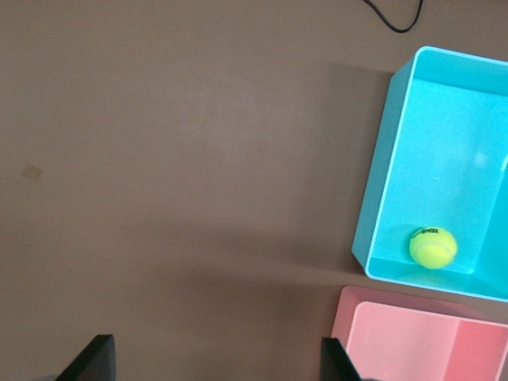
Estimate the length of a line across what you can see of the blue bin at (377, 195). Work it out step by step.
Physical span ≈ 32.0 cm
Edge pixels: (436, 290), (480, 57)
Span in pixels = √((480 − 436)² + (290 − 57)²) = 237 px
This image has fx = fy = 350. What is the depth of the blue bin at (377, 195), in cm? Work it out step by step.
Depth = focal length × physical span / span in pixels = 350 × 32.0 / 237 = 47.3 cm
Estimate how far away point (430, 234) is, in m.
0.547
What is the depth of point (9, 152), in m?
0.572
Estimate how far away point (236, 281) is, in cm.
60.6
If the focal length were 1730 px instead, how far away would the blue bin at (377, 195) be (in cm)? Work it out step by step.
Depth = focal length × physical span / span in pixels = 1730 × 32.0 / 237 = 233.6 cm
